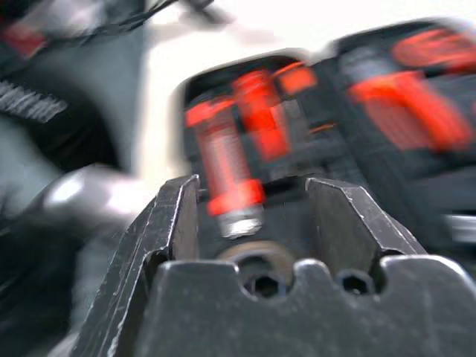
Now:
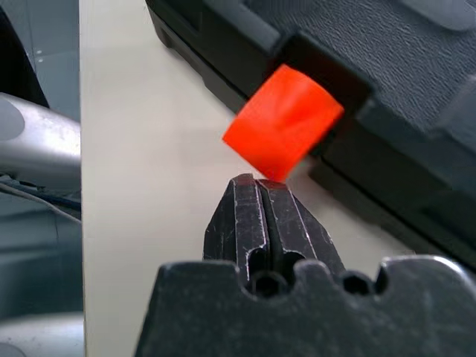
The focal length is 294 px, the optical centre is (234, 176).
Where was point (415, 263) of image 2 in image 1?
on the gripper
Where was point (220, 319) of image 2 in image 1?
on the gripper
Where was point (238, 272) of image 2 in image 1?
on the gripper
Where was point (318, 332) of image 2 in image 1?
on the gripper
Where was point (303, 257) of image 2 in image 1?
on the gripper
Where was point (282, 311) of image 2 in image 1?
on the gripper
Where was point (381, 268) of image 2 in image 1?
on the gripper
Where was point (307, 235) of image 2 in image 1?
on the gripper
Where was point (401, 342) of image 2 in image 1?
on the gripper
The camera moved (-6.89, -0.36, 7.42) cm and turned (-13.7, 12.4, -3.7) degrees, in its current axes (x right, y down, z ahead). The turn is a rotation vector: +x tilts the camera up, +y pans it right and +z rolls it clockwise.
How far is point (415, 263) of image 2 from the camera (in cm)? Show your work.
In image 1: it moves with the camera, so can't triangulate
Depth by eye ≈ 6.3 cm
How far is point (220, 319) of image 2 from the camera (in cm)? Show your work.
In image 1: it moves with the camera, so can't triangulate
Depth by eye ≈ 5.1 cm
